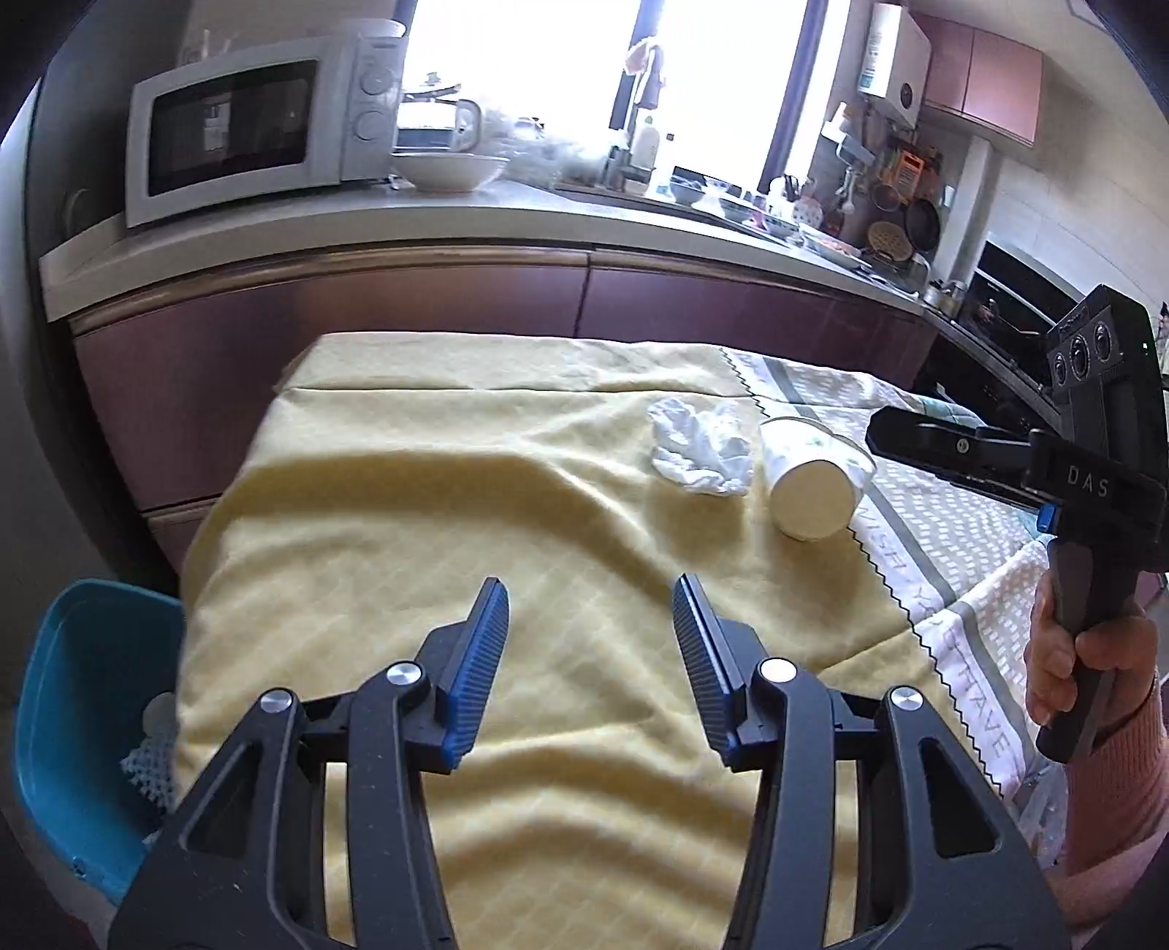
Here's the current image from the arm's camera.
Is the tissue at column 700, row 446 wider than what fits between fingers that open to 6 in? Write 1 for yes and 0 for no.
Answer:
0
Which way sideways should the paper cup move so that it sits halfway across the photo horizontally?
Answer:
Left
